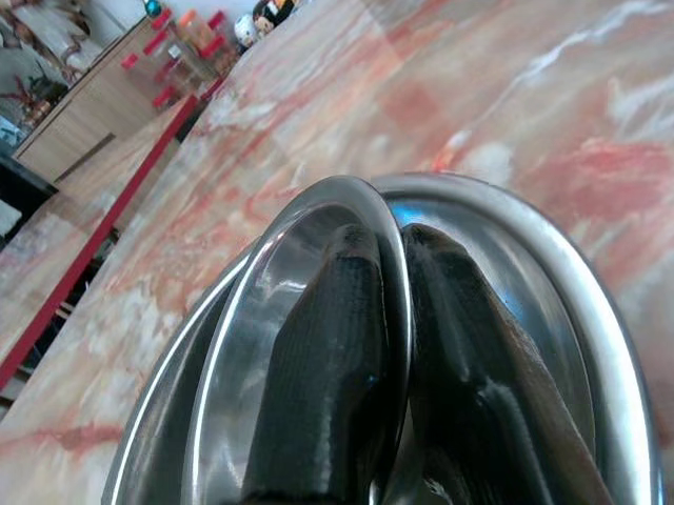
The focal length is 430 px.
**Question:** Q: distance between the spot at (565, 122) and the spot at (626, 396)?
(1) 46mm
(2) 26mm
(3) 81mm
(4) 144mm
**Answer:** 4

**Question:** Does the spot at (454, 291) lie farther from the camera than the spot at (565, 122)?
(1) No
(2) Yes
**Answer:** 1

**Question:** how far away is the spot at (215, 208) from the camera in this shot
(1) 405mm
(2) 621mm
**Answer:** 1

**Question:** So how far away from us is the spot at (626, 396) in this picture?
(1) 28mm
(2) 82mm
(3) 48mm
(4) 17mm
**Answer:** 2

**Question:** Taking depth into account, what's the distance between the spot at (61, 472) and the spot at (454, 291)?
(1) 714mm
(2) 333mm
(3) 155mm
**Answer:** 2

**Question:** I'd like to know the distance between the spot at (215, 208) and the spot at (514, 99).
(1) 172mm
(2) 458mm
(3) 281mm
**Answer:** 3

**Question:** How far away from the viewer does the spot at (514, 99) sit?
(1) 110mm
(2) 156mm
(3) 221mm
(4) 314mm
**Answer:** 3

